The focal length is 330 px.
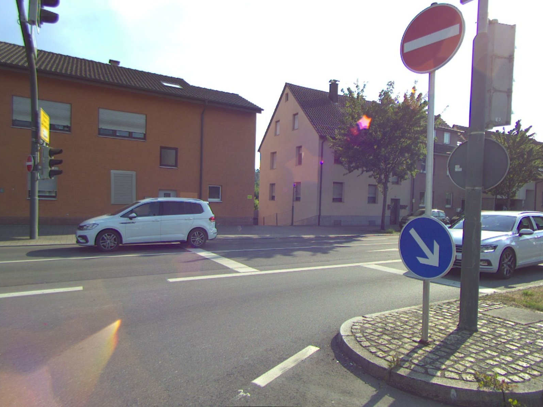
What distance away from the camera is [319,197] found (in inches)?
922

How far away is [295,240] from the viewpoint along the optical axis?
14336 millimetres

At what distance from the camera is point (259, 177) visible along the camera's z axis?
101 feet

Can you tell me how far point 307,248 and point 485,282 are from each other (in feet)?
18.8

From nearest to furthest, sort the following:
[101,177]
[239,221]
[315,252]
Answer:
[315,252], [101,177], [239,221]

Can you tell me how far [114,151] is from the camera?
17.1 metres

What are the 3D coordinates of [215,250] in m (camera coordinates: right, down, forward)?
(-1.82, 1.46, 10.75)

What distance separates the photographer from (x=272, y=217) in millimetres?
28553

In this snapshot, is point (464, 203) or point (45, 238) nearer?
point (464, 203)

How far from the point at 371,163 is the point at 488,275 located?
1341 cm

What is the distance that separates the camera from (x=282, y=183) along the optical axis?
27.2 meters

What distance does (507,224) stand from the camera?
807cm

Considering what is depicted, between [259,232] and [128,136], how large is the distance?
8427mm

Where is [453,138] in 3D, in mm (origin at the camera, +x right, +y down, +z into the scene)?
(16803, -5747, 31324)

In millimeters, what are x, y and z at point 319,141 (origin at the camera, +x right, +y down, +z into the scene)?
(3293, -4135, 23239)

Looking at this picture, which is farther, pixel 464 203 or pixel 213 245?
pixel 213 245

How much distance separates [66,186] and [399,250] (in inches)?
664

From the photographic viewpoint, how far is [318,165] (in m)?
23.3

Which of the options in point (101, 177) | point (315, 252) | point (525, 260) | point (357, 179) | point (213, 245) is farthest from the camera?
point (357, 179)

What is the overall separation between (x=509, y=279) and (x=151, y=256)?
8.62 meters

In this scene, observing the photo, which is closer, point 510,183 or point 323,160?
point 323,160

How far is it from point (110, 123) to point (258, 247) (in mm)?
10850

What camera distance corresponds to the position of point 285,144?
88.4 feet
